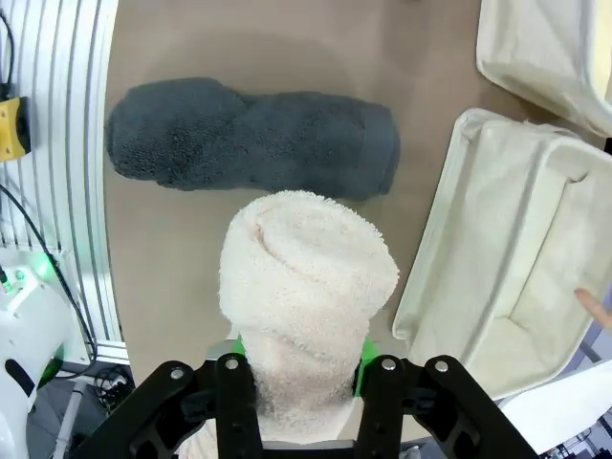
The difference in camera distance, the dark grey towel near (253, 139) minus the pink roll near (306, 288), is 9.7 centimetres.
In this photo, of the surface at (265, 281) and the surface at (201, 150), the more distant one is the surface at (201, 150).
Of the surface at (318, 296) and the surface at (233, 22), nearest the camera position is the surface at (318, 296).
The camera sees the surface at (344, 196) at a depth of 25.3 centimetres.
In this image, the depth of the surface at (230, 355) is roughly 10.7 centimetres.
In camera coordinates, the surface at (190, 315) has a depth of 34.4 centimetres.
The actual distance between the surface at (230, 355) and the dark grey towel near (253, 139) is close to 14.0 centimetres.
